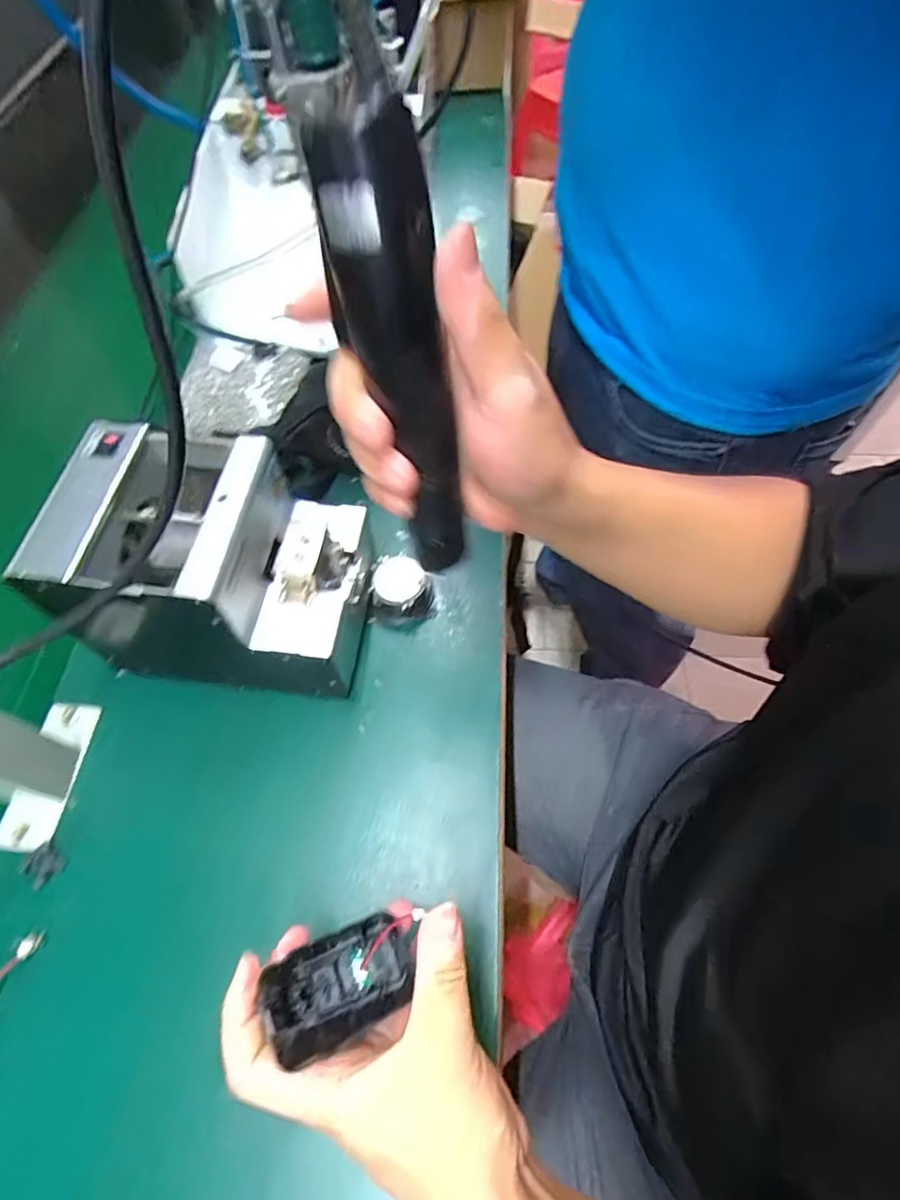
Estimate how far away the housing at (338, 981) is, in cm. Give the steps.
Edges: (261, 1021), (415, 952)
True span across the view ≈ 8.3 cm
Span in the image = √((415 - 261)² + (1021 - 952)²) = 169 px
Focal length ≈ 580 px
Depth = focal length · true span / span in the image = 580 · 8.3 / 169 = 28.5 cm
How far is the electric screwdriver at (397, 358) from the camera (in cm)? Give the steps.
Edges: (358, 117), (439, 573)
True span across the view ≈ 19.7 cm
Span in the image = √((439 - 358)² + (573 - 117)²) = 463 px
Depth = focal length · true span / span in the image = 580 · 19.7 / 463 = 24.7 cm
